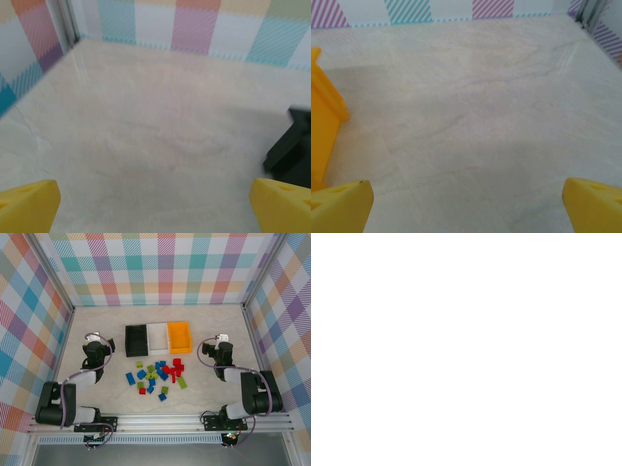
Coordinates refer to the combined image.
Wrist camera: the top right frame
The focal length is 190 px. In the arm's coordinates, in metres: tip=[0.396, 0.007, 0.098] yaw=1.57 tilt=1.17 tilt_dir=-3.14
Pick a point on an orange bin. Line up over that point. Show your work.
Orange bin: at (323, 121)
Where the gripper would land: (467, 226)
Offset right in the picture ≈ -0.143 m
Offset up in the picture ≈ 0.085 m
Picture right, in the arm's axes = (cos(yaw), sin(yaw)) = (cos(1.57), sin(1.57)) = (0.001, 1.000)
Picture up, in the arm's axes = (-sin(yaw), cos(yaw)) = (-1.000, 0.001)
Move = offset right * picture right + offset up * picture up = -0.143 * (0.001, 1.000) + 0.085 * (-1.000, 0.001) = (-0.085, -0.143) m
New position = tip + move = (0.396, 0.007) + (-0.085, -0.143) = (0.311, -0.136) m
Distance to move = sqrt((-0.085)^2 + (-0.143)^2) = 0.166 m
Already lined up (within 0.02 m)? 0.166 >= 0.02, so no
